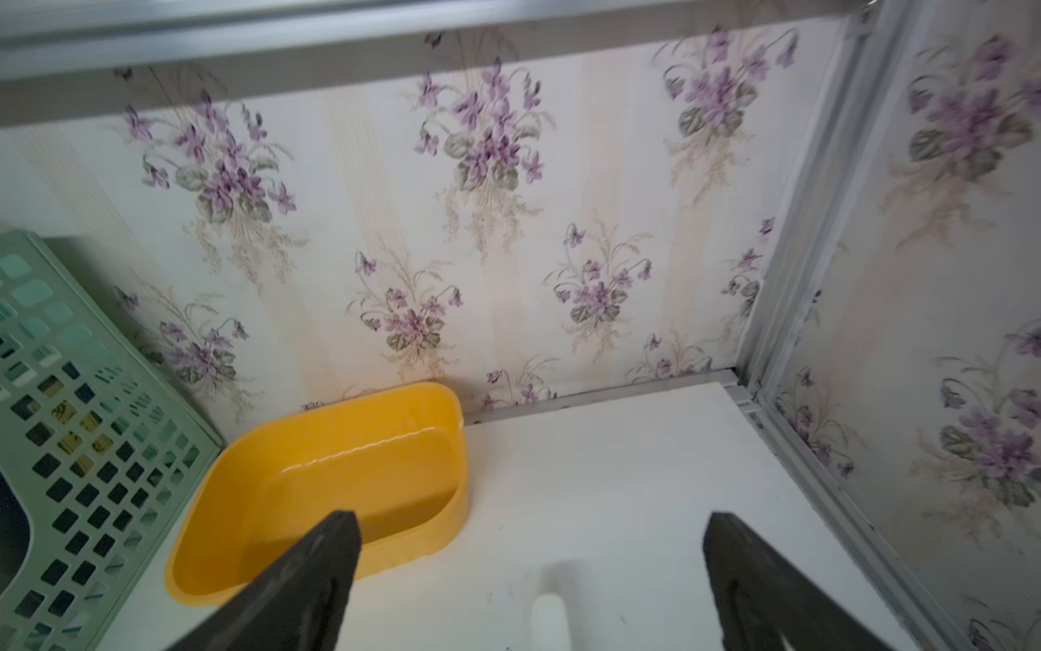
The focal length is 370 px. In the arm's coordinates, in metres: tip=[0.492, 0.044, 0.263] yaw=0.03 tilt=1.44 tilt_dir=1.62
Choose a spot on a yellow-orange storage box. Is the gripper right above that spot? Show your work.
Yellow-orange storage box: pixel (405, 547)
Where the gripper would land: below the image
Offset right in the image: about -0.122 m
Offset up in the image: about 0.110 m
Image right, in the arm's axes = (cos(yaw), sin(yaw)) = (cos(0.03), sin(0.03)) = (1.000, 0.030)
Image up, in the arm's axes = (-sin(yaw), cos(yaw)) = (-0.030, 1.000)
Move = offset right * image right + offset up * image up = -0.122 * (1.000, 0.030) + 0.110 * (-0.030, 1.000) = (-0.125, 0.106) m
Goal = tip + move = (0.492, 0.044) + (-0.125, 0.106) = (0.367, 0.150) m
Length of the move = sqrt((-0.125)^2 + 0.106^2) = 0.164 m
Lined up (within 0.02 m)? 0.164 >= 0.02, so no
